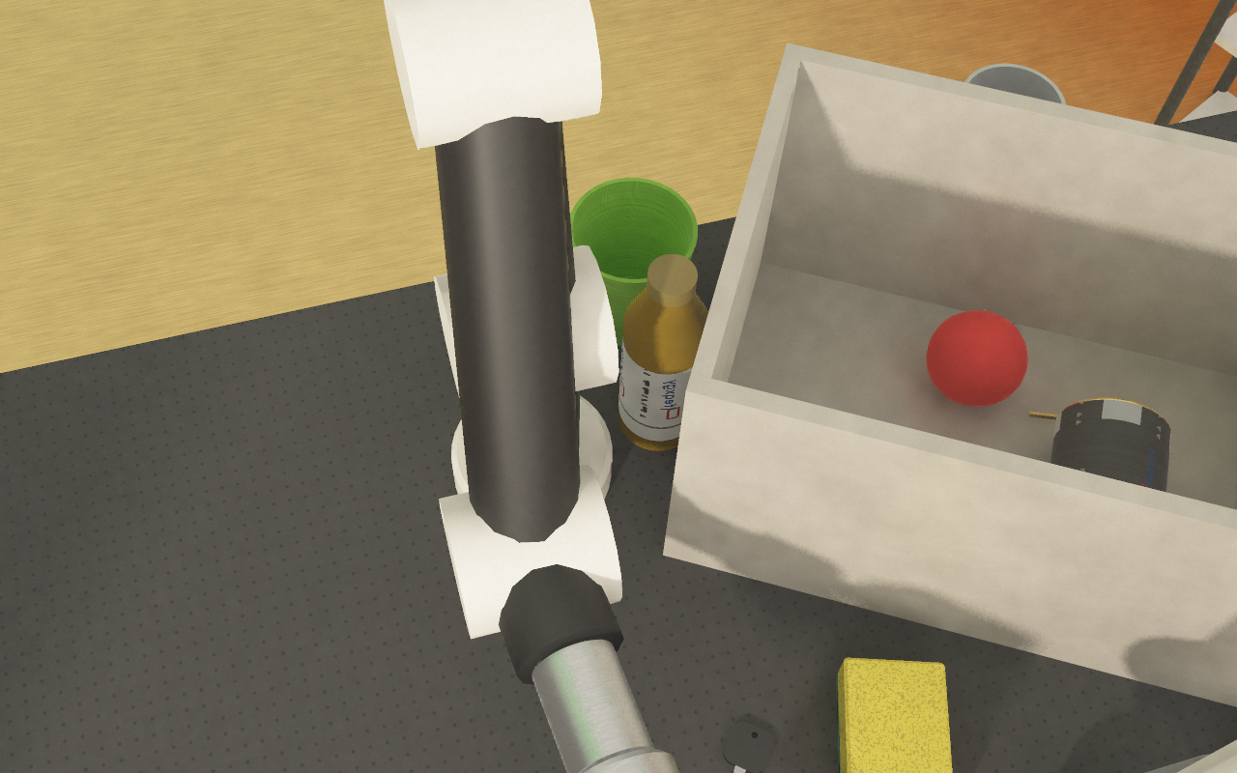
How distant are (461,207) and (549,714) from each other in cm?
27.4

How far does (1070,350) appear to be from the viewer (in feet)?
3.395

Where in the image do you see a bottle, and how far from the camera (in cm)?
(660,353), 87.9 cm

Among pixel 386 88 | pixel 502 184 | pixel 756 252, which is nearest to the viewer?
pixel 502 184

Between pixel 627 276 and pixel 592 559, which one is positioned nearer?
pixel 592 559

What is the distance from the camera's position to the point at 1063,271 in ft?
3.217

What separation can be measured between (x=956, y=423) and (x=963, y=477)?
0.827 feet

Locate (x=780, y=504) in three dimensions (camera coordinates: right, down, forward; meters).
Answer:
(0.096, 0.070, 0.840)

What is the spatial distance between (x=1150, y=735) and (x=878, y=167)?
0.402 metres

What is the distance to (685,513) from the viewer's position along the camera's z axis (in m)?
0.885

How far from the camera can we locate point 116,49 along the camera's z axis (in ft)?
7.298

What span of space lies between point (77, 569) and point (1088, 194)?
0.698 meters

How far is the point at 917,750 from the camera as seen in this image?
854 millimetres

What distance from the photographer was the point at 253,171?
2.113 metres

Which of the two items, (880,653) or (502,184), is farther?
(880,653)

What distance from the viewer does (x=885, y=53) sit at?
226.7 cm

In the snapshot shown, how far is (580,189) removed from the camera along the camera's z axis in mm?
2113

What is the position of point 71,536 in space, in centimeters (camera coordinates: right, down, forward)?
(-36.3, 10.0, 94.3)
